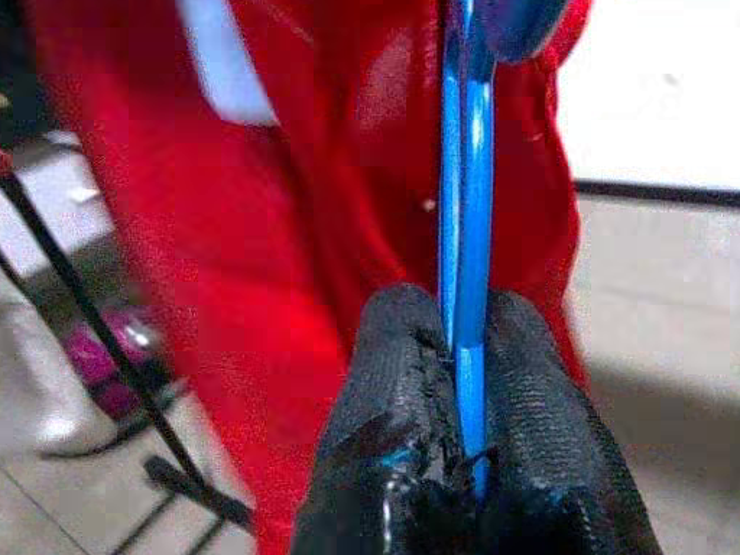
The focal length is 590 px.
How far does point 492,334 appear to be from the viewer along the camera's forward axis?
7.8 cm

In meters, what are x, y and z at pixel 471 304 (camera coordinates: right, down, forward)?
(0.013, 0.003, 0.076)

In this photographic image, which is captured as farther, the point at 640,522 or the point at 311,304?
the point at 311,304

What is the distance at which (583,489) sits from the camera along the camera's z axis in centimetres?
5.6

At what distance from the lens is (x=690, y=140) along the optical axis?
40.6 centimetres

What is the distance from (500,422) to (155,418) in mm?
1052

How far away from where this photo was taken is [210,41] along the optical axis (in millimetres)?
115

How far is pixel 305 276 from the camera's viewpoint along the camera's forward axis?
0.146 metres

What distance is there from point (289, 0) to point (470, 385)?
7.7cm

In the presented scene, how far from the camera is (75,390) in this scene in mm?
859

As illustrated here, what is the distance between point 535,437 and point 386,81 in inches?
3.19

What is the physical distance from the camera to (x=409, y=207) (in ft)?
0.448

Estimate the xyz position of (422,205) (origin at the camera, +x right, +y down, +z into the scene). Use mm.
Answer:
(12, -16, 135)

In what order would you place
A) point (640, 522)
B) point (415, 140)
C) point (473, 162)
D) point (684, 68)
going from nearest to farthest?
point (640, 522) < point (473, 162) < point (415, 140) < point (684, 68)

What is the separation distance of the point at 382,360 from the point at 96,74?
0.346 ft

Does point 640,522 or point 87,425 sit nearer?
point 640,522

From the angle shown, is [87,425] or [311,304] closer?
[311,304]

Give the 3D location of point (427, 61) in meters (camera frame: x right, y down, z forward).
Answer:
(0.011, -0.042, 0.115)

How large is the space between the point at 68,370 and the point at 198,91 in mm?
828

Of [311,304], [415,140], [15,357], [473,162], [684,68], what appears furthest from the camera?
[15,357]

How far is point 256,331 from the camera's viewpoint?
0.498ft

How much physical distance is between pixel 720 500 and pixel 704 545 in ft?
0.270

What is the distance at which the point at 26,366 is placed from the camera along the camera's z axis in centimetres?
80.5
